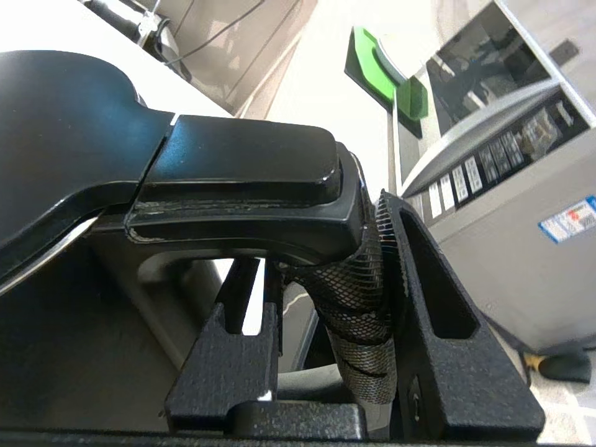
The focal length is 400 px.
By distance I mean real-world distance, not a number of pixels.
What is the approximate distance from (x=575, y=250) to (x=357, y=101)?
0.51 meters

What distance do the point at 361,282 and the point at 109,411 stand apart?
77 mm

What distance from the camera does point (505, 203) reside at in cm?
47.5

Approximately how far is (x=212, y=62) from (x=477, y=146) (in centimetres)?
140.5

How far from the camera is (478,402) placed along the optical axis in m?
0.06

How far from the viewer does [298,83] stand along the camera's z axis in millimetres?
725

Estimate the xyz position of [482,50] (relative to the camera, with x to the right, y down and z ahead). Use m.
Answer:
(0.321, -0.300, 0.687)

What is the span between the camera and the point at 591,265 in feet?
1.69

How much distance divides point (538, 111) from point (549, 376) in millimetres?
437

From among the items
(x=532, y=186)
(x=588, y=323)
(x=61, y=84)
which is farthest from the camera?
(x=588, y=323)

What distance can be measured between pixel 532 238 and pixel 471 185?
0.330 feet

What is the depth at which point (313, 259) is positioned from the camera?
83 millimetres

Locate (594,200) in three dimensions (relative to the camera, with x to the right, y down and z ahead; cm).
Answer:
(34.0, -2.7, 44.8)

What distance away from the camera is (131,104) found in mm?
95

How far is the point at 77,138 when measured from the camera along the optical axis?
0.279ft

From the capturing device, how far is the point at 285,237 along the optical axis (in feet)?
0.26

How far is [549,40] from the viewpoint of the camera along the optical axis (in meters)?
1.19

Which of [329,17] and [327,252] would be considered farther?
[329,17]

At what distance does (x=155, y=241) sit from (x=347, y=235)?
0.04 meters

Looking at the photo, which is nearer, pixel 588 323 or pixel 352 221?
pixel 352 221

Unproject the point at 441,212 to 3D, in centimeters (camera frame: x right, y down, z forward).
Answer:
(19.2, -1.4, 52.9)

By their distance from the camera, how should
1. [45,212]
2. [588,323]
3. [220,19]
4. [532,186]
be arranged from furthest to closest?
1. [220,19]
2. [588,323]
3. [532,186]
4. [45,212]
